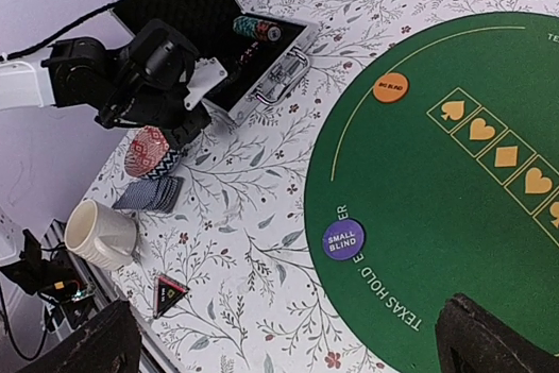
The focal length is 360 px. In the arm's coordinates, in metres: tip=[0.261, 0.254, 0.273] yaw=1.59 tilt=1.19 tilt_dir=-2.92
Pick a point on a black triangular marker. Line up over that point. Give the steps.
Black triangular marker: at (169, 290)
Spot straight below the gripper: (422, 357)
Gap right in the picture ≈ -0.312 m
Gap up in the picture ≈ 0.112 m
Picture right, in the arm's axes = (cos(yaw), sin(yaw)) = (cos(1.59), sin(1.59)) = (-0.019, 1.000)
Picture up, in the arm's axes = (-sin(yaw), cos(yaw)) = (-1.000, -0.019)
Move = gap right × picture right + gap up × picture up = -0.312 × (-0.019, 1.000) + 0.112 × (-1.000, -0.019) = (-0.106, -0.314) m
Target = tip + move = (0.261, 0.254) + (-0.106, -0.314) = (0.155, -0.060) m
Length of the move = √((-0.106)² + (-0.314)²) = 0.331 m
Already lined up (within 0.02 m)? 0.331 ≥ 0.02, so no
